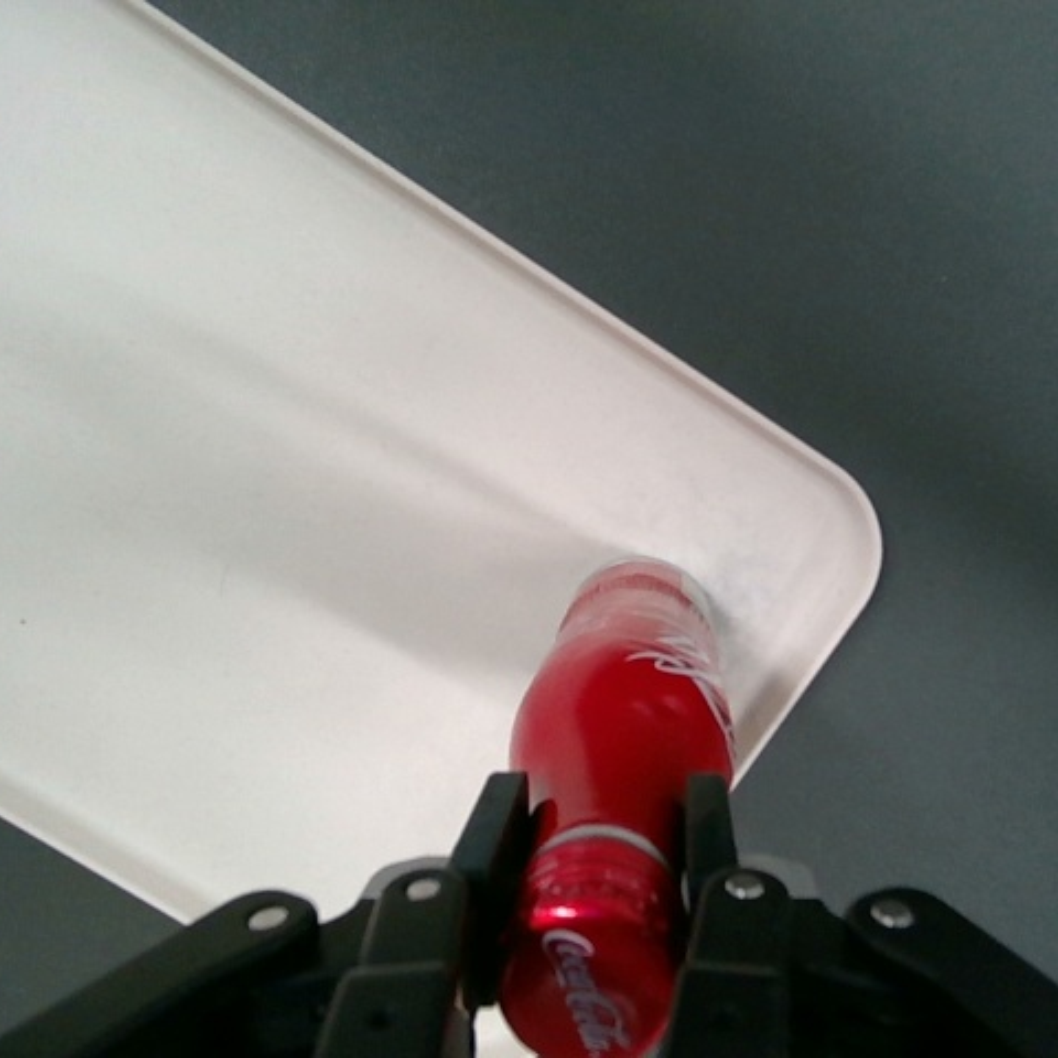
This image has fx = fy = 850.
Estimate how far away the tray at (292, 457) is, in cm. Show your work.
True size ~ 27.4 cm
Edges: (45, 838), (460, 217)
Apparent size = sqrt((460 - 45)**2 + (838 - 217)**2) = 747 px
Distance from the camera = focal length * true size / apparent size = 850 * 27.4 / 747 = 31.2 cm
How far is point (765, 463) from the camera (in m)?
0.292
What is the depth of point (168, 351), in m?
0.287
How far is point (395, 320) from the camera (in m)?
0.286
